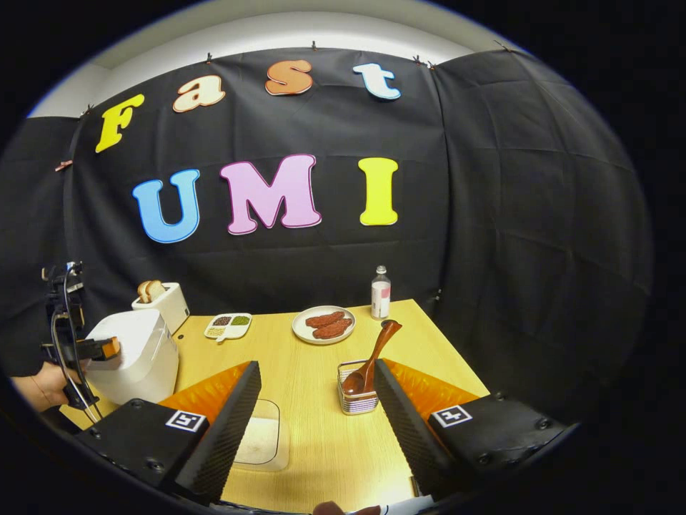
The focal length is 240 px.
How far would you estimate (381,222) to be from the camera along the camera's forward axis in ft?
3.02

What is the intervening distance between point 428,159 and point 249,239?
34.51 inches

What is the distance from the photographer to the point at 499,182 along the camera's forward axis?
2.373 ft

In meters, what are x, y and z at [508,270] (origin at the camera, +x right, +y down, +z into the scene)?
(0.672, 0.050, 0.738)

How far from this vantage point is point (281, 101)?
0.71 metres

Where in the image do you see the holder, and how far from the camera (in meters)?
[356, 400], 0.342 meters

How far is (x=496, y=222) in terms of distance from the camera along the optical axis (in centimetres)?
77.3

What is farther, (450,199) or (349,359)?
(450,199)

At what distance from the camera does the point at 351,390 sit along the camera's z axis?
1.173 ft

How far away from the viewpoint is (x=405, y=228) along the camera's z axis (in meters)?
0.95

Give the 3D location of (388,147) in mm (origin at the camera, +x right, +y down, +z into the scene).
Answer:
(207, -527, 859)

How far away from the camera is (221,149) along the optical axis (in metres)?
0.69

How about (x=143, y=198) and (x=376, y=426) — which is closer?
(x=376, y=426)

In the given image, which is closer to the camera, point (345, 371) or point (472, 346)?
point (345, 371)

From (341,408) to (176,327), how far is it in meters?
0.67

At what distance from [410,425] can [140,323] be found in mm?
626

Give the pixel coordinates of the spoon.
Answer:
(371, 360)

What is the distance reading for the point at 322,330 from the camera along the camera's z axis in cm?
66.4

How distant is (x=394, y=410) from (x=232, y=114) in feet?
3.40
